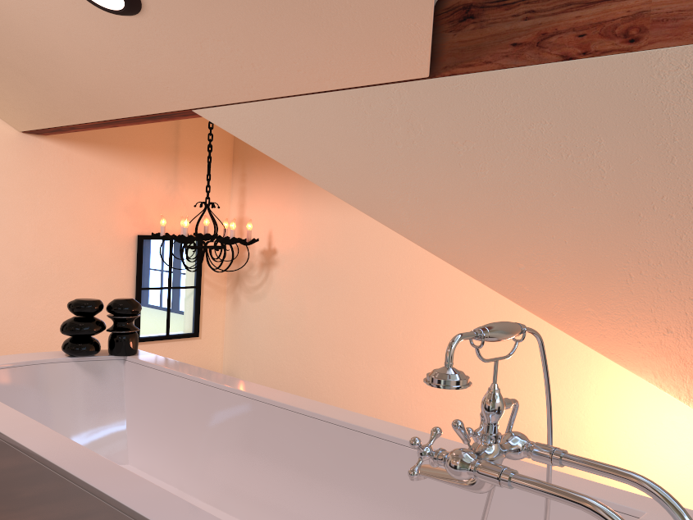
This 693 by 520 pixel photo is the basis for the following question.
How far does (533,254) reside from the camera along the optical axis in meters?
2.10

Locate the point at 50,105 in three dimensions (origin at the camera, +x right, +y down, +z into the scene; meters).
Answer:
(-1.30, -0.68, 3.19)

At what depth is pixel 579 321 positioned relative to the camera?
7.11 feet

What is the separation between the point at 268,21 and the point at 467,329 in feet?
6.26

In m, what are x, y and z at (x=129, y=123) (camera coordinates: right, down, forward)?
(-0.93, -0.59, 3.13)

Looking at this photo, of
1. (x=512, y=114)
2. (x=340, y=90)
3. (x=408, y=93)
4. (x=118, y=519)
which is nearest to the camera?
(x=118, y=519)

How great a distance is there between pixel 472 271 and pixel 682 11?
1.01m

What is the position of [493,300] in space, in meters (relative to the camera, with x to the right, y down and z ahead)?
(0.67, 0.19, 3.33)

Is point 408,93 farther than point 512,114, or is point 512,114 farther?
point 408,93

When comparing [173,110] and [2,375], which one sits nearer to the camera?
[2,375]

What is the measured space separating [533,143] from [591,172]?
0.16m

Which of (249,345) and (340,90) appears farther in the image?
(249,345)

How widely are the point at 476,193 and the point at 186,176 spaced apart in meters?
2.73

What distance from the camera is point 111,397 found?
258 cm

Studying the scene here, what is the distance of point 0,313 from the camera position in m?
3.69

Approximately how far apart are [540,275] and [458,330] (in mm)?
1362

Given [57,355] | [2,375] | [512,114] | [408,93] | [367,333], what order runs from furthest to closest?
1. [367,333]
2. [57,355]
3. [2,375]
4. [408,93]
5. [512,114]

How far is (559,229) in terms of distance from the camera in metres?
1.98

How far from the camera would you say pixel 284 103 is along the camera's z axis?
2.33 metres

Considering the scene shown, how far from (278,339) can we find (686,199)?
9.83ft

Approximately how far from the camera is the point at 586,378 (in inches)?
119

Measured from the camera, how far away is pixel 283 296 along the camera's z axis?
433 cm

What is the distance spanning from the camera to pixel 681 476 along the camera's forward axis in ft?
9.11
